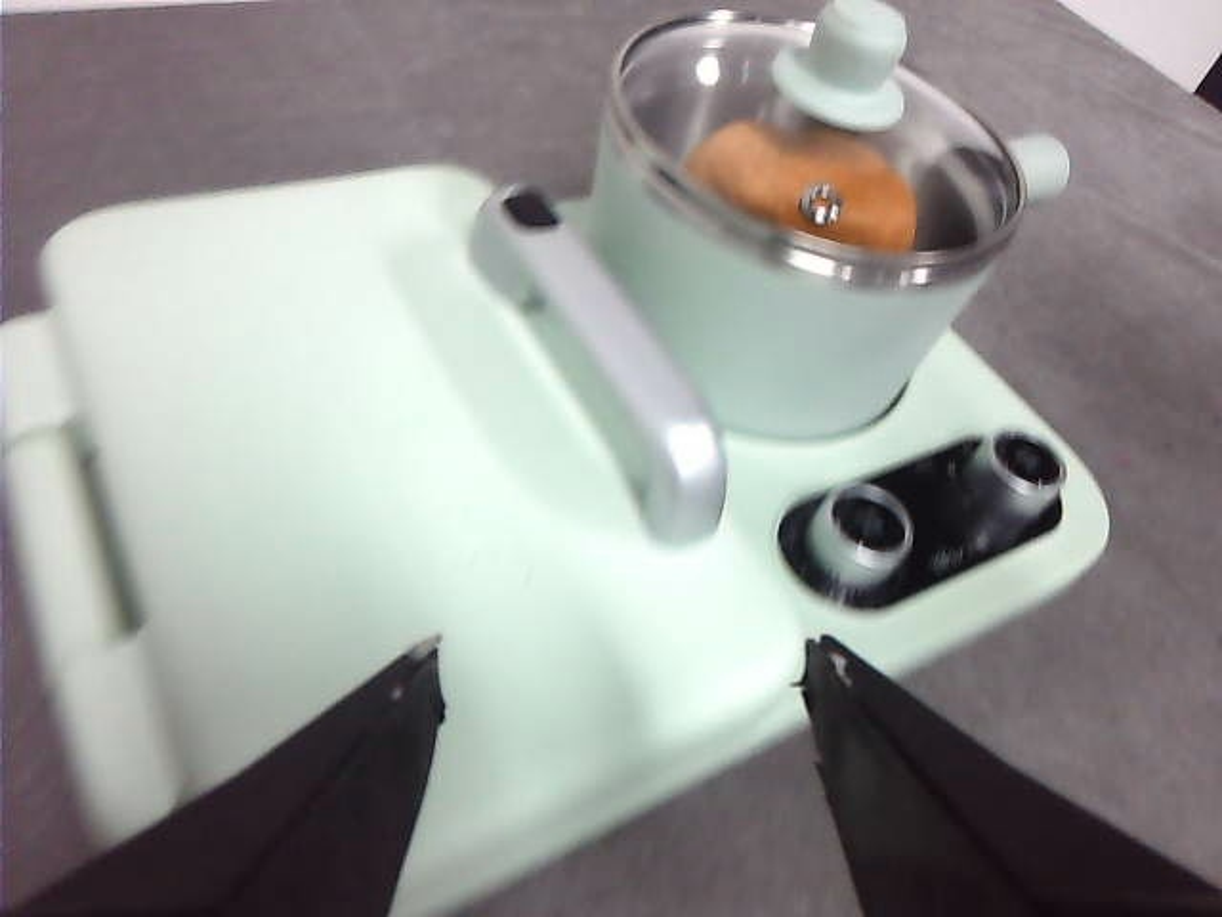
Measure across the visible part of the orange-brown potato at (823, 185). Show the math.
True size ≈ 8.6 cm
Edges: (689, 152), (915, 208)
Size in pixels = √((915 − 689)² + (208 − 152)²) = 233 px
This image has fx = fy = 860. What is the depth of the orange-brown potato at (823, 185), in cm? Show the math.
Distance = focal length × true size / size in pixels = 860 × 8.6 / 233 = 31.7 cm
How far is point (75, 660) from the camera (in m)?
0.218
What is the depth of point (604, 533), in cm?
25.9
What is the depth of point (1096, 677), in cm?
37.4
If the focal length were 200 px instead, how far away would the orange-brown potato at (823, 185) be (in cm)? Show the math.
Distance = focal length × true size / size in pixels = 200 × 8.6 / 233 = 7.4 cm
